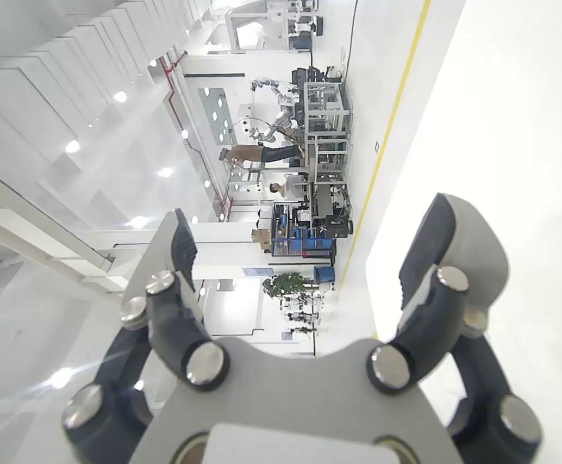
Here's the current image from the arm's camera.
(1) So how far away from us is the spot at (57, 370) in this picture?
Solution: About 14.7 ft
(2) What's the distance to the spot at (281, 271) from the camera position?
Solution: About 19.4 ft
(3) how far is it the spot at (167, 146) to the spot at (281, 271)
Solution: About 13.5 ft
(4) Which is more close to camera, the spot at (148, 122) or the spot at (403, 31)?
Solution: The spot at (403, 31)
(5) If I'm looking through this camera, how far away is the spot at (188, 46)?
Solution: About 18.9 ft
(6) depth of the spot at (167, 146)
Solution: About 19.4 ft
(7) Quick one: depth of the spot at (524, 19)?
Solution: About 0.7 ft
